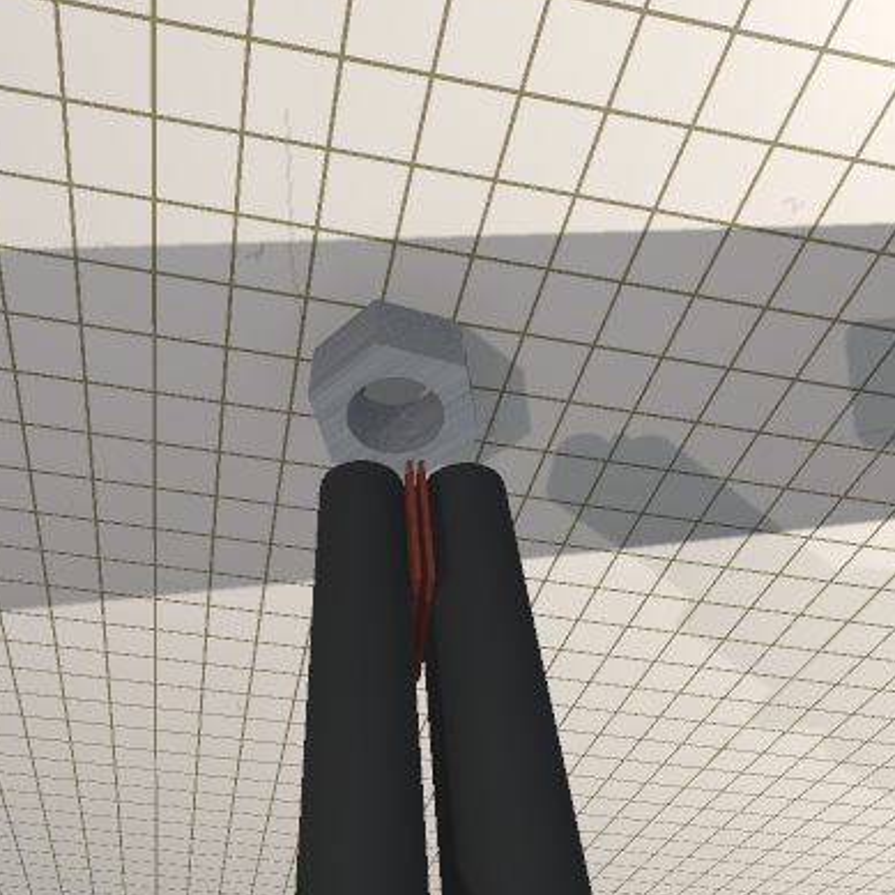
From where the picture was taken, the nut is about 14.1 centimetres away.
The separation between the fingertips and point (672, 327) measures 8.0 centimetres.
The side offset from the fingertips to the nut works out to 0.1 centimetres to the left.
